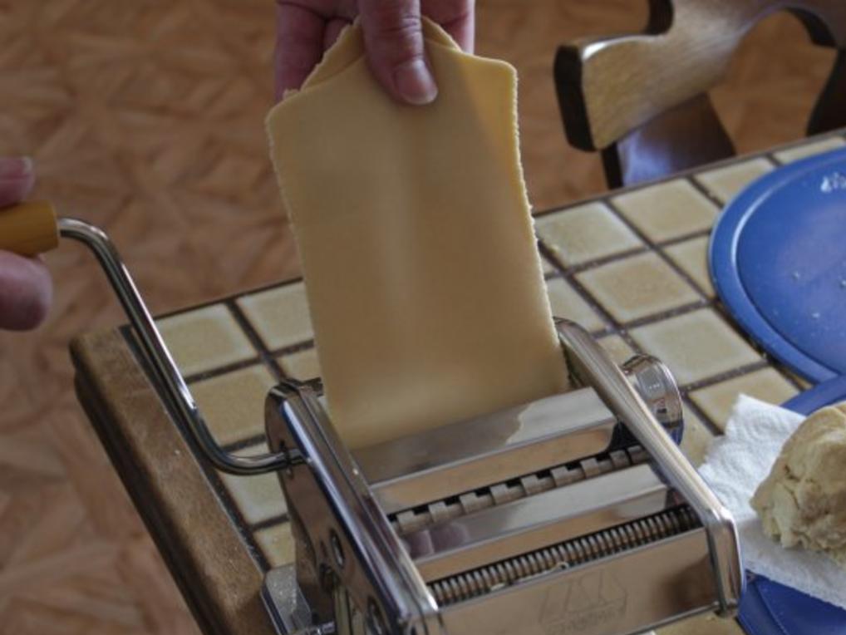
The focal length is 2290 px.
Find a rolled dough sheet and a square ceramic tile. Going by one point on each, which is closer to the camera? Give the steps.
Rolled dough sheet: at (414, 243), depth ≈ 106.0 cm
Square ceramic tile: at (695, 345), depth ≈ 142.2 cm
Depths: 106.0 < 142.2
Closer: rolled dough sheet
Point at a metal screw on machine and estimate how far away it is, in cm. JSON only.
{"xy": [657, 391], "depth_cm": 109.7}
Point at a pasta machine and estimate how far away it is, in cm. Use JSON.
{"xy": [504, 528], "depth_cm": 101.3}
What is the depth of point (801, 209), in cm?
156.9
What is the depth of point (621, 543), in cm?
101.7
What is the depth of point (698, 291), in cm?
147.8
